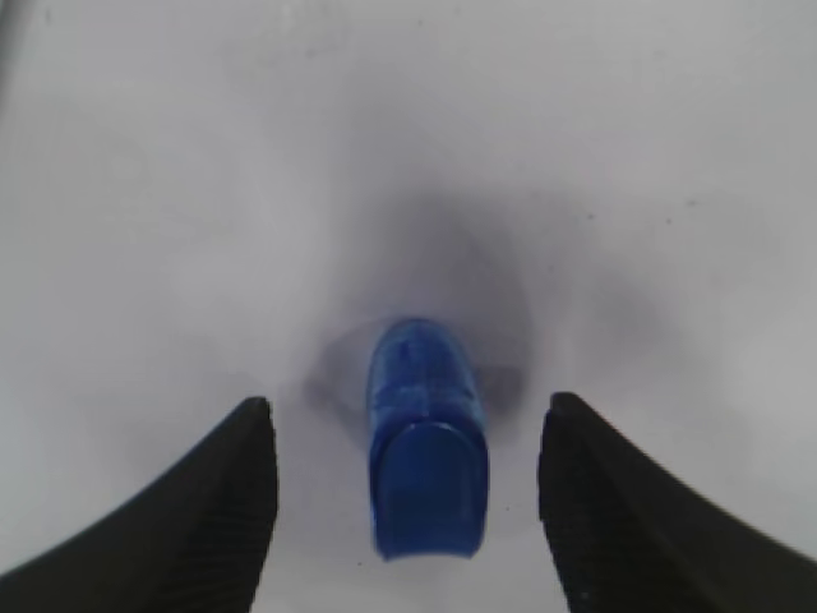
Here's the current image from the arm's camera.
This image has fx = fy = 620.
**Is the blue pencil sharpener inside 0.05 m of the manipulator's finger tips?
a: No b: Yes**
b

